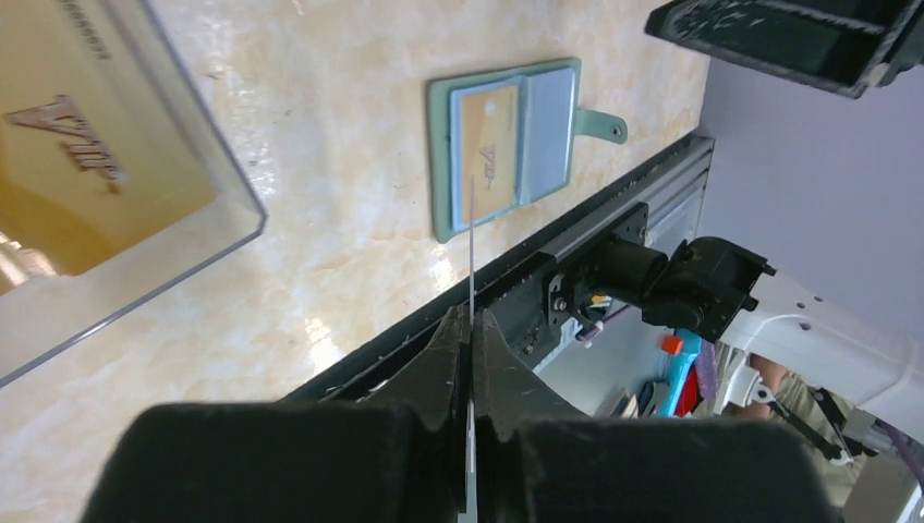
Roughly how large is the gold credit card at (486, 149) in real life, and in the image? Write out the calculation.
Real span ≈ 8.7 cm
Edge pixels: (483, 218), (489, 90)
Span in the image = √((489 - 483)² + (218 - 90)²) = 128 px
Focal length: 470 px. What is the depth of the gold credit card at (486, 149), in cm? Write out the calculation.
Depth = focal length · real span / span in the image = 470 · 8.7 / 128 = 31.9 cm
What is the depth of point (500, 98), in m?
0.309
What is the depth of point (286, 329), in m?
0.259
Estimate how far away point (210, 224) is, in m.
0.211
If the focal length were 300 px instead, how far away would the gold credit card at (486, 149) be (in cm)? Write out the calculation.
Depth = focal length · real span / span in the image = 300 · 8.7 / 128 = 20.4 cm
